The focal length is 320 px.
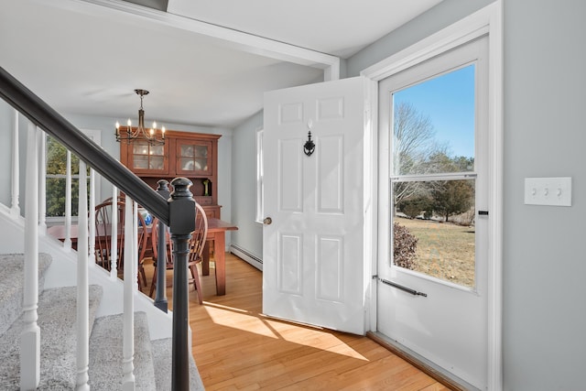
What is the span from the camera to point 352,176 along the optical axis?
2.46 metres

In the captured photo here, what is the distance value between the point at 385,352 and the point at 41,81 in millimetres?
4298

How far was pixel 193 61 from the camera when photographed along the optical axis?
117 inches

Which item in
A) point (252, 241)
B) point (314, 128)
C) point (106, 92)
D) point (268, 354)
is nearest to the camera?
point (268, 354)

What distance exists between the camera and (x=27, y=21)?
2.27m

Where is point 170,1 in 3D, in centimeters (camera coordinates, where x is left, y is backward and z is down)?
(75, -196, -119)

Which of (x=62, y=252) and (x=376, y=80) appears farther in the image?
(x=376, y=80)

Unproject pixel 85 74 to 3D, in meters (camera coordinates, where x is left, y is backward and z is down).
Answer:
(2.13, -3.27, -1.24)

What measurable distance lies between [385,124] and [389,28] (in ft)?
2.18

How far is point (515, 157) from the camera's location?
160cm

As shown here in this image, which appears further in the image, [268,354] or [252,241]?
[252,241]

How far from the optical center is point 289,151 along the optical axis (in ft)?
8.89

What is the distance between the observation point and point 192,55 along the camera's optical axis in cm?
283

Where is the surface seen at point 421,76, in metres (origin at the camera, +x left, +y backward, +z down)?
(-0.88, -2.19, -0.82)

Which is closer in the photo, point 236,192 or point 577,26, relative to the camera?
point 577,26

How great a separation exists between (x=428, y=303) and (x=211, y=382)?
1.45 meters

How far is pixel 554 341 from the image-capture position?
1.46 metres

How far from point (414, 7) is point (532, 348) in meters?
2.02

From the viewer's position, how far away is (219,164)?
585 centimetres

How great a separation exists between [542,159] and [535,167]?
0.14ft

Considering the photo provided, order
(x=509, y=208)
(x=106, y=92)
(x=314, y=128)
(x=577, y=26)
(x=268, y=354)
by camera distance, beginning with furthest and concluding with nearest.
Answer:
(x=106, y=92), (x=314, y=128), (x=268, y=354), (x=509, y=208), (x=577, y=26)

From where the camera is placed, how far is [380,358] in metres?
2.16

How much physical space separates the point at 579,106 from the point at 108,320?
7.93 ft
